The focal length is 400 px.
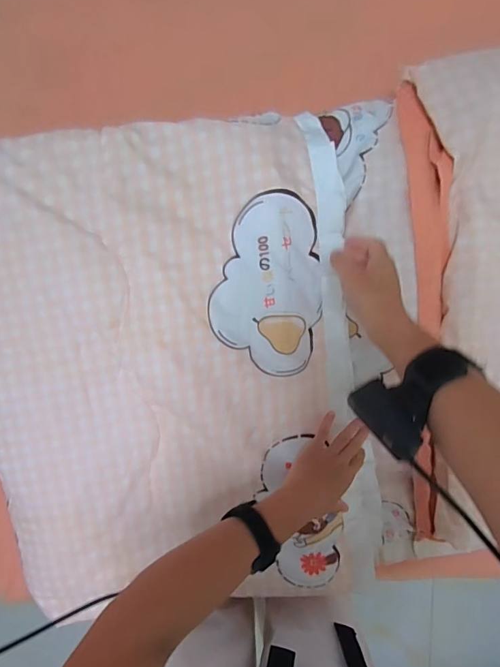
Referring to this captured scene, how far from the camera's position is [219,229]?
529 mm

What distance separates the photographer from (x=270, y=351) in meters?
0.522

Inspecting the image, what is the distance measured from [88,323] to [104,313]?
0.025 m

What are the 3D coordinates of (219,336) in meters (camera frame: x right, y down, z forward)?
(-0.041, 0.010, 0.509)

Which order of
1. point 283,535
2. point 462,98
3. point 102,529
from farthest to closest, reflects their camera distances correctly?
1. point 462,98
2. point 102,529
3. point 283,535

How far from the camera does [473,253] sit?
55.8cm

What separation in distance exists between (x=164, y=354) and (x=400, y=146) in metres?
0.392

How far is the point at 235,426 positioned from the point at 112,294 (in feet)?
0.735

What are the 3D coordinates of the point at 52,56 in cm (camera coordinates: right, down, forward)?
(-27.0, -35.9, 60.0)

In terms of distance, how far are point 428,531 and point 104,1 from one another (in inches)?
32.27

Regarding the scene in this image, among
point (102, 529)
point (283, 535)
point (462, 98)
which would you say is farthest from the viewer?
point (462, 98)

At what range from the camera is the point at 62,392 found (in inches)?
19.49

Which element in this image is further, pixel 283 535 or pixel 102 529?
pixel 102 529

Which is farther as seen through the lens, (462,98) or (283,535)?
(462,98)

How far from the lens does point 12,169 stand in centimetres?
49.0

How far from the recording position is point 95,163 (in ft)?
1.660

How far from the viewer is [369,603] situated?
1.192 metres

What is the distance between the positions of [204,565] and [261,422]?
0.771ft

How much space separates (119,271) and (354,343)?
1.042ft

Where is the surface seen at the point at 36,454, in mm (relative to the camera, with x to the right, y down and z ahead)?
(-284, 162, 485)

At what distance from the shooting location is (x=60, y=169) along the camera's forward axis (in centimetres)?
49.8

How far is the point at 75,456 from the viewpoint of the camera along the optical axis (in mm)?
497
